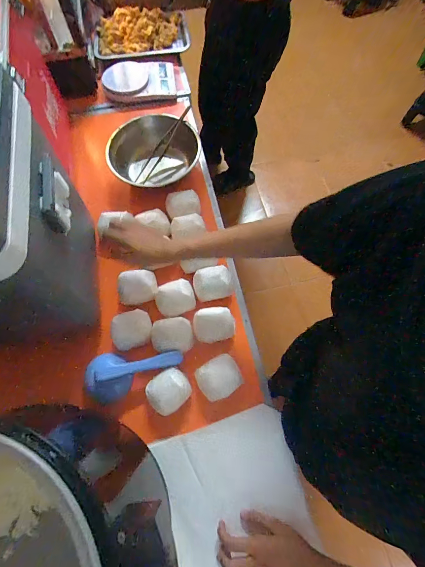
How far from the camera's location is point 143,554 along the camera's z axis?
0.40m

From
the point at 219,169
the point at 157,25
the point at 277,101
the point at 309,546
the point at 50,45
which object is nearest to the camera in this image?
the point at 309,546

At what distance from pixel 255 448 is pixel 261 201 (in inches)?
59.49

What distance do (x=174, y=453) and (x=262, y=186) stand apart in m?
1.60

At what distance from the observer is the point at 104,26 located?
97.3 cm

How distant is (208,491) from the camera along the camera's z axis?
54.6cm

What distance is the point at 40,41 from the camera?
0.77 meters

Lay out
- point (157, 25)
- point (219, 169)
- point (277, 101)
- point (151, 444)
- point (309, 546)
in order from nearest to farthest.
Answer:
point (309, 546) → point (151, 444) → point (157, 25) → point (277, 101) → point (219, 169)

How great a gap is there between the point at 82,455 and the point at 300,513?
36.9 centimetres

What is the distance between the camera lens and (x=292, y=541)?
491 mm

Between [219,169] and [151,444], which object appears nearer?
[151,444]

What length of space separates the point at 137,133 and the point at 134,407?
671mm

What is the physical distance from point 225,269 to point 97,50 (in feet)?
2.84

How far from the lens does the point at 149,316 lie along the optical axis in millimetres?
667

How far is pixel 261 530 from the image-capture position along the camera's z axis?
1.658 ft

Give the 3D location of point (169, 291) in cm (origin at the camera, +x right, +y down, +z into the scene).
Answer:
(-9.1, 1.7, 64.7)

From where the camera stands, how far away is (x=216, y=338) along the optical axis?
0.63 meters

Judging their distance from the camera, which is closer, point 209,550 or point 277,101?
point 209,550

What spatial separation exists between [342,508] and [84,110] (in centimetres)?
107.7

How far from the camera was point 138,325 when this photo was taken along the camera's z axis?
0.64 metres

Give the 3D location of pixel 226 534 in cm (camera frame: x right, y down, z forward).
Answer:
(2.3, 41.6, 50.4)

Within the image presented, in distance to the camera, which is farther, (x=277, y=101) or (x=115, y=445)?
(x=277, y=101)

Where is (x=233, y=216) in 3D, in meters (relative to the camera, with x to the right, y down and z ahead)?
(0.129, -0.402, 1.826)
